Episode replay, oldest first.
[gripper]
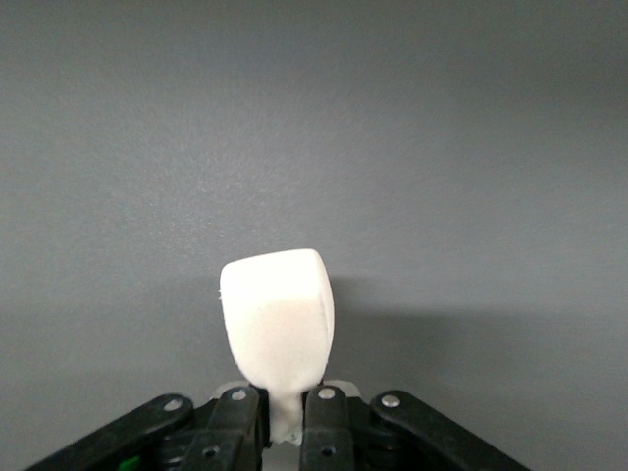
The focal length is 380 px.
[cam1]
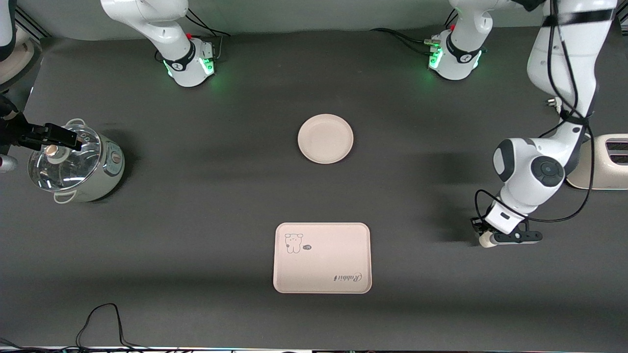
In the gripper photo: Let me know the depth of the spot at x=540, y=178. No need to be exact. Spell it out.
twenty-one centimetres
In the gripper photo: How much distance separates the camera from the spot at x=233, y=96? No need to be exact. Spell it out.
twenty-one centimetres
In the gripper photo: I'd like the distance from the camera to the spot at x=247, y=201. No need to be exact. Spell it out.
twenty-one centimetres
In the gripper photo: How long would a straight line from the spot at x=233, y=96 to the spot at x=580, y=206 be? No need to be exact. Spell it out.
twenty centimetres
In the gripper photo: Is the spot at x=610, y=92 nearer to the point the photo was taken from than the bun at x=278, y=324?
no
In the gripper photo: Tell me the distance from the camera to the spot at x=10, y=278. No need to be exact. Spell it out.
twenty centimetres
